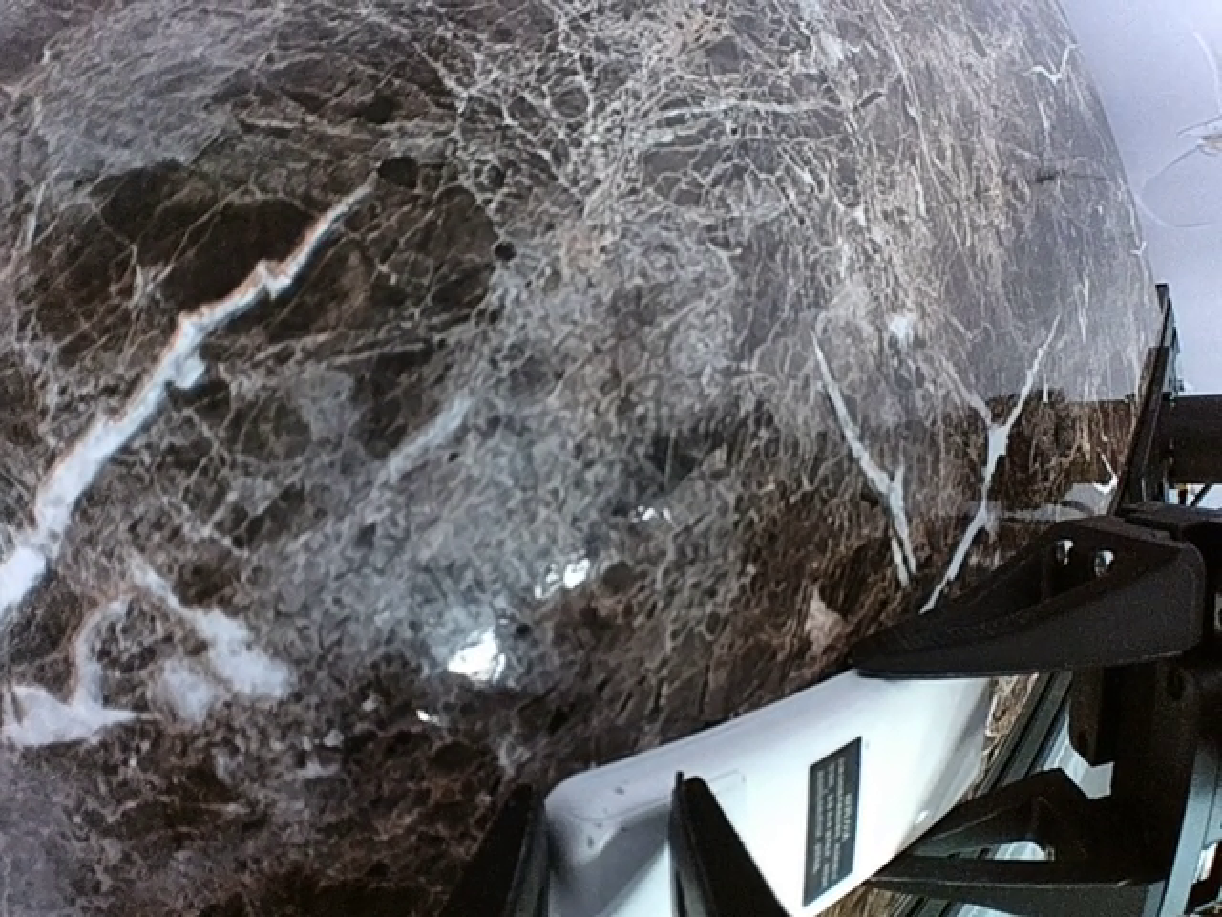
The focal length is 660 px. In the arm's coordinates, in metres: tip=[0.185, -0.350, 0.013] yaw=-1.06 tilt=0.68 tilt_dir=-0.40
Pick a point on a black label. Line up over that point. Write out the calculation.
Black label: pixel (837, 774)
Spot straight below the gripper: (610, 808)
Gap right in the picture ~ 0.051 m
Gap up in the picture ~ -0.010 m, ignoring height (the point only appears above the landing spot because of the viewpoint)
Picture right, in the arm's axes = (cos(yaw), sin(yaw)) = (cos(-1.06), sin(-1.06)) = (0.489, -0.872)
Picture up, in the arm's axes = (-sin(yaw), cos(yaw)) = (0.872, 0.489)
Move = gap right * picture right + gap up * picture up = 0.051 * (0.489, -0.872) + (-0.010) * (0.872, 0.489) = (0.016, -0.049) m
Goal = tip + move = (0.185, -0.350) + (0.016, -0.049) = (0.201, -0.399) m
Length of the move = sqrt(0.016**2 + (-0.049)**2) = 0.052 m
Lined up before the move (within 0.02 m)? 0.052 >= 0.02, so no
